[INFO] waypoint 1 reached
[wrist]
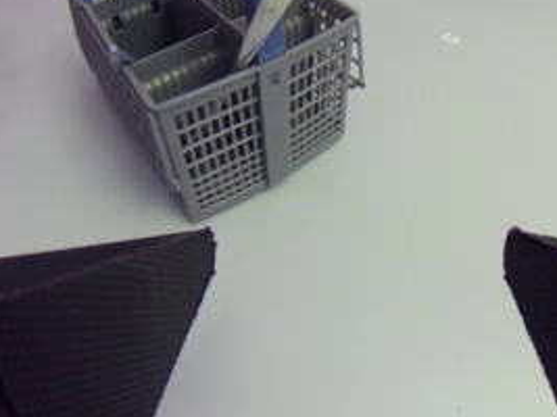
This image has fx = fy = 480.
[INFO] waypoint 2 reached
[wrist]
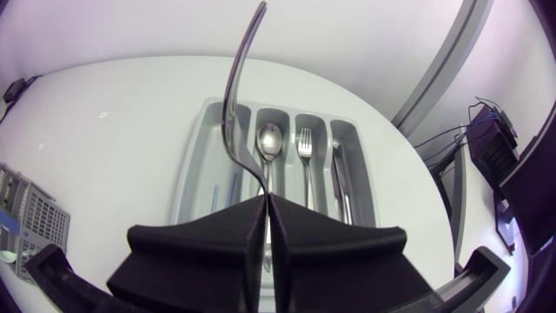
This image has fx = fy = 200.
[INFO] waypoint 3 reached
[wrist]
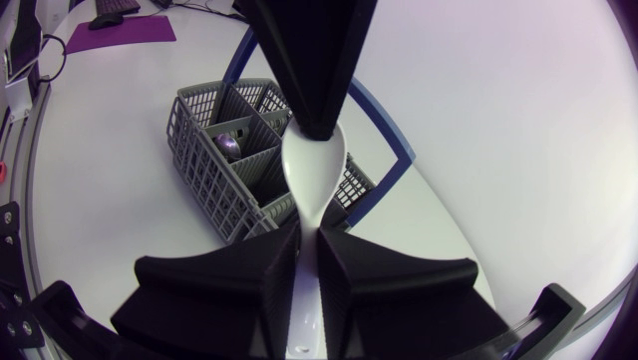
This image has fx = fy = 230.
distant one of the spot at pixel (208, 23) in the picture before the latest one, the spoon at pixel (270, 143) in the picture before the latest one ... The spot at pixel (208, 23) in the picture before the latest one.
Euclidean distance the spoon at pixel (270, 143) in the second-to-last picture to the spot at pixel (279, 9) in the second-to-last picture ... 37.7 centimetres.
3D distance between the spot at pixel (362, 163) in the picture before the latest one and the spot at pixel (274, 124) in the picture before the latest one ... 16.8 centimetres.
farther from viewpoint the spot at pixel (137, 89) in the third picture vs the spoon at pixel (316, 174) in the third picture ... The spot at pixel (137, 89) in the third picture.
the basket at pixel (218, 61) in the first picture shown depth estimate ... 30.4 centimetres.
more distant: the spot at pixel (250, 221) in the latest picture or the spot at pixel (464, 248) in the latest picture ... The spot at pixel (464, 248) in the latest picture.
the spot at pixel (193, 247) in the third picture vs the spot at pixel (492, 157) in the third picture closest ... The spot at pixel (193, 247) in the third picture.
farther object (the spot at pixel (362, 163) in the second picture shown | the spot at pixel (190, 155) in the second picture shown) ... The spot at pixel (362, 163) in the second picture shown.
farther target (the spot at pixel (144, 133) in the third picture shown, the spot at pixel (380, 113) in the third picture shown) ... The spot at pixel (144, 133) in the third picture shown.
